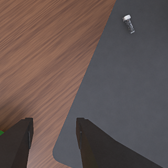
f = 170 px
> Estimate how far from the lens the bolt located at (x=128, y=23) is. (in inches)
9
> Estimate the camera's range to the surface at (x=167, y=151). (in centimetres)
25
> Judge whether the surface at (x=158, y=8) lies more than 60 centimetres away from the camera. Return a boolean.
false
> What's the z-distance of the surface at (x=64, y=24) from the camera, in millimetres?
223
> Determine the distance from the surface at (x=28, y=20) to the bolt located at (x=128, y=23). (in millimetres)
130
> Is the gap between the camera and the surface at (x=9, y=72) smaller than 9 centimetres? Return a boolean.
false
